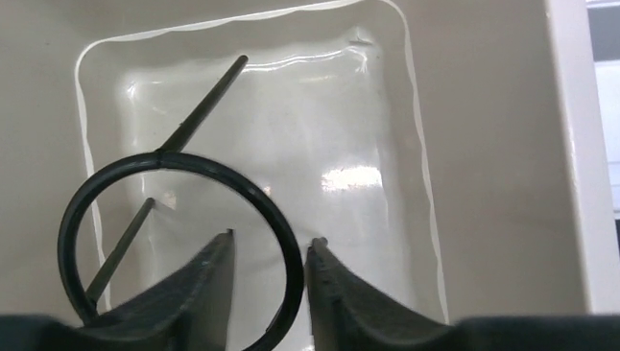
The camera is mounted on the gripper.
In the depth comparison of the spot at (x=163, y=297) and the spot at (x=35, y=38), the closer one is the spot at (x=163, y=297).
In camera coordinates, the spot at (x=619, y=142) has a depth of 0.258 m.
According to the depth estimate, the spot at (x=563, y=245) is 0.128 m from the camera.
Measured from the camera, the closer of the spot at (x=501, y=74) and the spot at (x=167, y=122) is the spot at (x=501, y=74).
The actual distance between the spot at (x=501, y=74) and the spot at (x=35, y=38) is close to 0.191 m.
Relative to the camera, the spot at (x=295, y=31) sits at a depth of 0.240 m.
